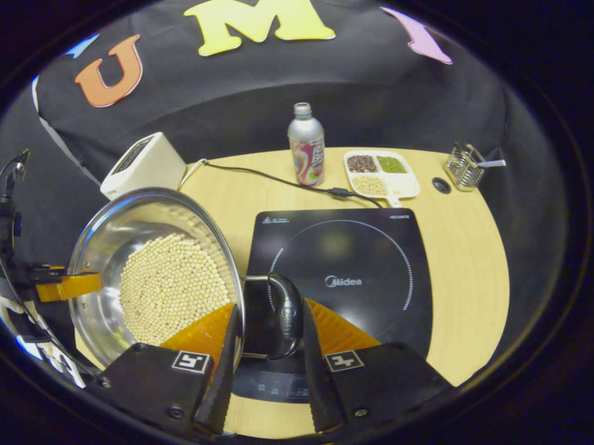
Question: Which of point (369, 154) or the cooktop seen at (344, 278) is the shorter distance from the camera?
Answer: cooktop seen at (344, 278)

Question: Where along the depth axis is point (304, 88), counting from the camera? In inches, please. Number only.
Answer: 16.4

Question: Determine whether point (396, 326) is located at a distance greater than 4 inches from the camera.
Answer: Yes

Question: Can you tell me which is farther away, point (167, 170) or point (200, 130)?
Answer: point (200, 130)

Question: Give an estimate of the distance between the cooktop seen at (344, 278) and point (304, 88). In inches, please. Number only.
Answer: 20.1

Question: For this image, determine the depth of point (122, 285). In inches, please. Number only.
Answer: 7.2

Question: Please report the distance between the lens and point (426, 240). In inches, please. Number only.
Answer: 12.1

